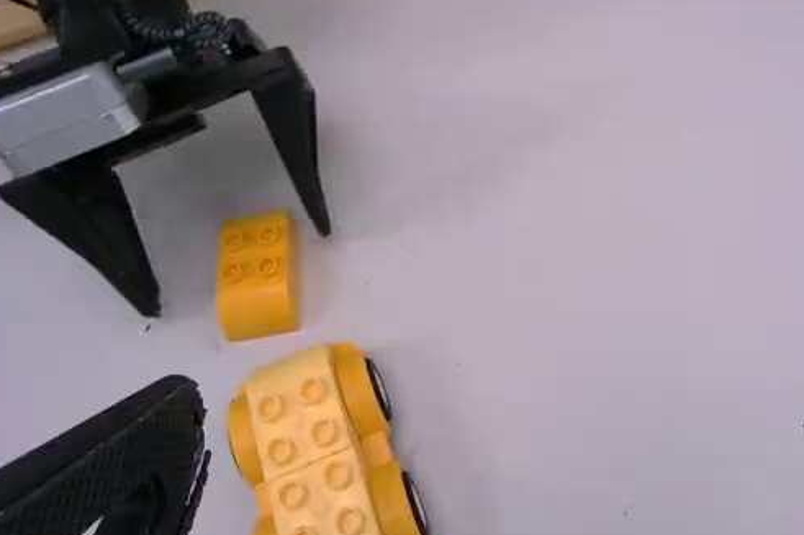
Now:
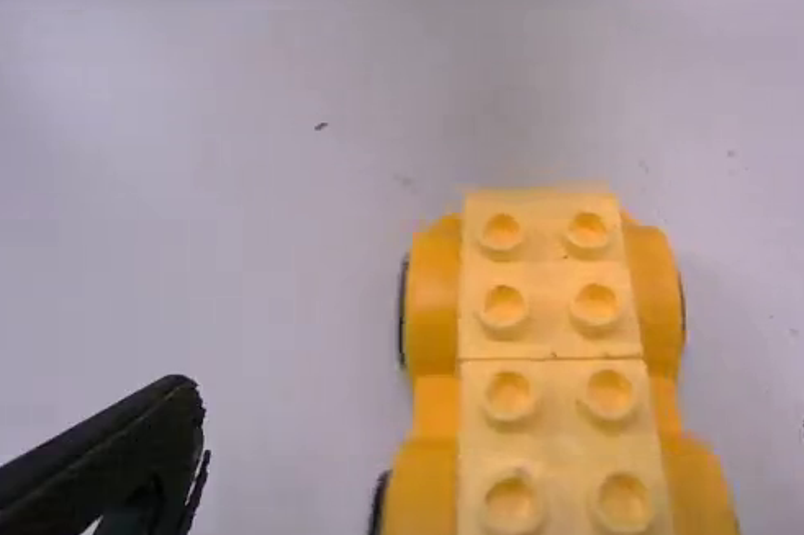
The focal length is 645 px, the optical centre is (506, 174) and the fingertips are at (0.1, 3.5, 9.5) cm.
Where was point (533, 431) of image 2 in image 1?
[306, 505]
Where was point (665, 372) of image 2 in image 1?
[377, 430]
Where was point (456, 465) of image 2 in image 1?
[276, 533]
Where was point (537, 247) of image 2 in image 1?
[288, 408]
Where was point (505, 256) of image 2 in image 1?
[273, 420]
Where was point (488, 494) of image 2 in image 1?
out of view
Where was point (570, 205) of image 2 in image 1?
[299, 376]
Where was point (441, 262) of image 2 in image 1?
[244, 426]
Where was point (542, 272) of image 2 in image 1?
[293, 422]
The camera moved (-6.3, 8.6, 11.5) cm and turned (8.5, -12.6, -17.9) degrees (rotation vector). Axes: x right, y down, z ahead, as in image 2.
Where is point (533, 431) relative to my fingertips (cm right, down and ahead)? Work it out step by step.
Same point in image 1: (306, 505)
Lens distortion: small
Corrected for the turn = (306, 505) rotated by (-8.5, 12.6, 17.9) degrees = (335, 550)
Shift in x = 335 - 533 = -198 px
Pixels from centre = 335 - 506 = -171 px
Depth = (focal length * move right - pixels from centre * move ahead) / shift = (645 * (-6.3) - (-171) * 11.5) / (-198) = (-4063.5 - (-1966.5)) / (-198) = -2097 / (-198) = 10.6 cm
Right of the camera = (x - centre x) * depth / focal length = (533 - 506) * 10.6 / 645 = 0.4 cm
Down from the camera = (y - centre y) * depth / focal length = (431 - 174) * 10.6 / 645 = 4.2 cm
Offset = (right, down, depth) - fingertips = (0.4, 4.2, 10.6) - (0.1, 3.5, 9.5) = (0.3, 0.7, 1.1) cm
Would the fingertips close on that exact spot? maybe
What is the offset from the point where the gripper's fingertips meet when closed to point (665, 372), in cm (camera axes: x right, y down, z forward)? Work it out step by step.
Same point in image 1: (377, 430)
Lens distortion: small
Corrected for the turn = (377, 430) rotated by (-8.5, 12.6, 17.9) degrees = (425, 503)
Shift in x = 425 - 665 = -240 px
Pixels from centre = 425 - 506 = -81 px
Depth = (focal length * move right - pixels from centre * move ahead) / shift = (645 * (-6.3) - (-81) * 11.5) / (-240) = (-4063.5 - (-931.5)) / (-240) = -3132 / (-240) = 13.1 cm
Right of the camera = (x - centre x) * depth / focal length = (665 - 506) * 13.1 / 645 = 3.2 cm
Down from the camera = (y - centre y) * depth / focal length = (372 - 174) * 13.1 / 645 = 4.0 cm
Offset = (right, down, depth) - fingertips = (3.2, 4.0, 13.1) - (0.1, 3.5, 9.5) = (3.1, 0.5, 3.6) cm
Would the fingertips close on that exact spot? no
